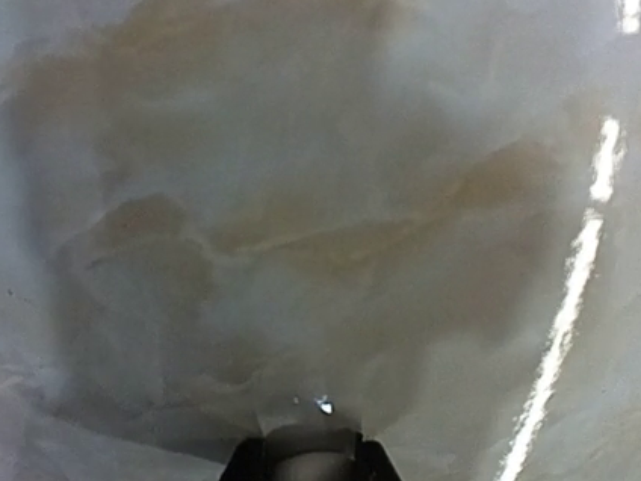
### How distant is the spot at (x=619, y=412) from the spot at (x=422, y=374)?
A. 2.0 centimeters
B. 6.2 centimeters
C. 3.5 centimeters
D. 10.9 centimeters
B.

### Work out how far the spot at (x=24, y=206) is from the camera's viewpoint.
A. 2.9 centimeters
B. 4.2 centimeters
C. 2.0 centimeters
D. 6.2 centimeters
D.

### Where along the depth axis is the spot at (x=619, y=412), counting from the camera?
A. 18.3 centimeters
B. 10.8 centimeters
B.

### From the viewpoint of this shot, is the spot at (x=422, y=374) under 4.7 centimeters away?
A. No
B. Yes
A.

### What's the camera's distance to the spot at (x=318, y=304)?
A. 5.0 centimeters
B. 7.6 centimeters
B.

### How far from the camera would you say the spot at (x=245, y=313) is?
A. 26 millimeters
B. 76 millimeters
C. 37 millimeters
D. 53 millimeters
B.

